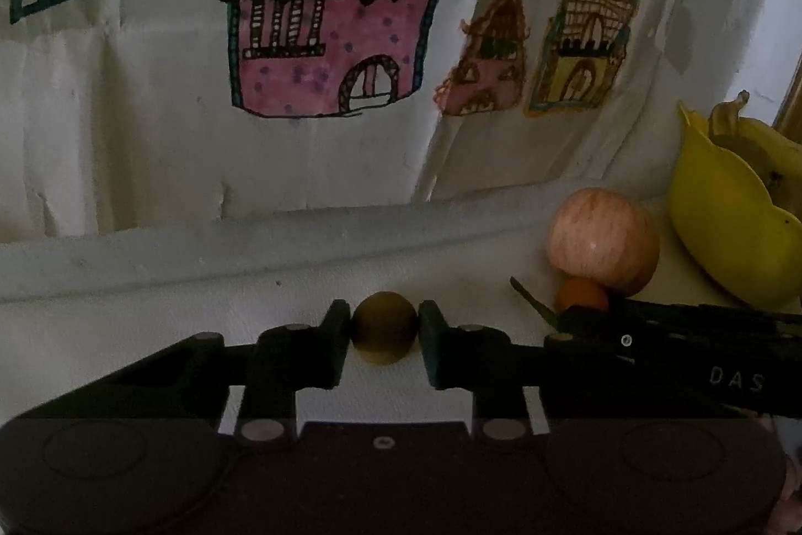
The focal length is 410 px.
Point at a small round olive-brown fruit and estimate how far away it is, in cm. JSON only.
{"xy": [384, 320], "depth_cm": 14.2}
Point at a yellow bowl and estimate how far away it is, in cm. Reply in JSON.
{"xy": [733, 233], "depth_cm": 22.1}
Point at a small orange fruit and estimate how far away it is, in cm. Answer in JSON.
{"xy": [577, 293], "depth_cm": 19.3}
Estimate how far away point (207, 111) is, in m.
0.132
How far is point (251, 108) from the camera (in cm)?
13.9
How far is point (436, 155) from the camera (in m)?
0.185
